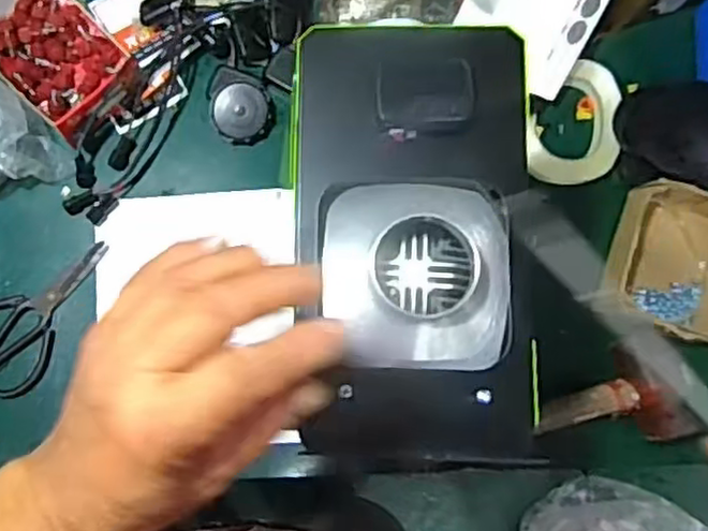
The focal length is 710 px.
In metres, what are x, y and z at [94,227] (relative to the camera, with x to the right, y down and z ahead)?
(-0.280, -0.041, 0.733)

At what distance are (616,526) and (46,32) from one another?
1.13 m

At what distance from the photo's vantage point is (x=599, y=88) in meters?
0.81

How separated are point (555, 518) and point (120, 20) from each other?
1.12 meters

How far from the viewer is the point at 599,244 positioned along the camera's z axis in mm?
817

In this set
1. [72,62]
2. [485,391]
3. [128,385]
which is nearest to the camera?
[128,385]

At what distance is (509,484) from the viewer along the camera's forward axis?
148.2 centimetres

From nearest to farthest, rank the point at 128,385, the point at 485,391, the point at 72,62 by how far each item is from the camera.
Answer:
the point at 128,385 → the point at 485,391 → the point at 72,62

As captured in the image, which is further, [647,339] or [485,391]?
[647,339]

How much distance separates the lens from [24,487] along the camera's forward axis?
292 millimetres

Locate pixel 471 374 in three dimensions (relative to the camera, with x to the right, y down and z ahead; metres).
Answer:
(0.064, 0.064, 0.440)

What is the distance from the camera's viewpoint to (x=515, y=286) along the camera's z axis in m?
0.45

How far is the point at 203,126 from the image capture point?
2.527 feet

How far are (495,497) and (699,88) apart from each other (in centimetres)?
93.0

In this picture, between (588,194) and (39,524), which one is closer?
(39,524)

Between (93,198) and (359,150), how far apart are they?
40.3cm

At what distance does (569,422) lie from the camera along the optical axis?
0.75m

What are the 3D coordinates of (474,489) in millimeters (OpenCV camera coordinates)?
(224, 445, 1486)

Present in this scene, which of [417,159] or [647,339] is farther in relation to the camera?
[647,339]

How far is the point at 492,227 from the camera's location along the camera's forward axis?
458 mm

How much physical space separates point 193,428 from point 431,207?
0.24 meters

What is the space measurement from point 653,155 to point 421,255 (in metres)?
0.41

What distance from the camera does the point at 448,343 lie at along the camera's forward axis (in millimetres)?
446
